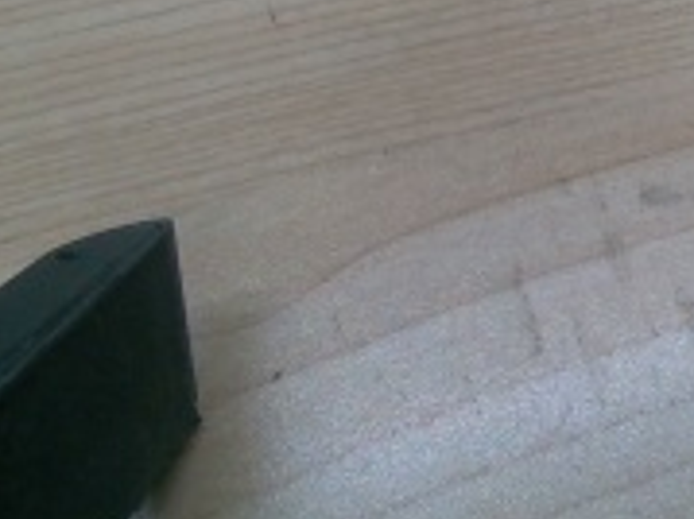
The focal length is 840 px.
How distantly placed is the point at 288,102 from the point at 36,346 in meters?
0.06

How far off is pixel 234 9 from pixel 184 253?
3.8 cm

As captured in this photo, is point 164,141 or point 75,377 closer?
point 75,377

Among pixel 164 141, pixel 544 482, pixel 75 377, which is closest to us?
pixel 75 377

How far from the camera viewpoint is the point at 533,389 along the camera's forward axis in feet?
0.32

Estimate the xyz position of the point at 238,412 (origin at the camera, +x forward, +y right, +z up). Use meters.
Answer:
(0.102, -0.012, -0.017)

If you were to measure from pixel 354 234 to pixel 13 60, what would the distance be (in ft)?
0.19

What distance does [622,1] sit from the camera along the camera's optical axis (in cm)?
11.5

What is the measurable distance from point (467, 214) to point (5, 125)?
65 mm

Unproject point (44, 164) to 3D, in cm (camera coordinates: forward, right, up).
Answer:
(12.1, -3.9, 1.3)

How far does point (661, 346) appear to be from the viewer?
0.10 meters

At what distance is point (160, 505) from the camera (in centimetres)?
10.0

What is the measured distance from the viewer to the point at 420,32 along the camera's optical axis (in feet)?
0.39

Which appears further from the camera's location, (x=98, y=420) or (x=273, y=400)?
(x=273, y=400)

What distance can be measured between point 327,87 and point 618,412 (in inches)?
2.30

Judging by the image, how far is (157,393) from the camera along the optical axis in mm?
84

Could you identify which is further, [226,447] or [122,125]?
[122,125]

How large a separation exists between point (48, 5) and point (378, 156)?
0.06 meters

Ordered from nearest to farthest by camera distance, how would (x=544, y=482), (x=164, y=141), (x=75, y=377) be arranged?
(x=75, y=377) < (x=544, y=482) < (x=164, y=141)

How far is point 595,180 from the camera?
0.10m

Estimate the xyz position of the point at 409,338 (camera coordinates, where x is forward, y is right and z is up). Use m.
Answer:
(0.102, 0.008, -0.009)

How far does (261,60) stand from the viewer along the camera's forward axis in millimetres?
121

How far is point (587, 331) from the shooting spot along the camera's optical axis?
0.10m
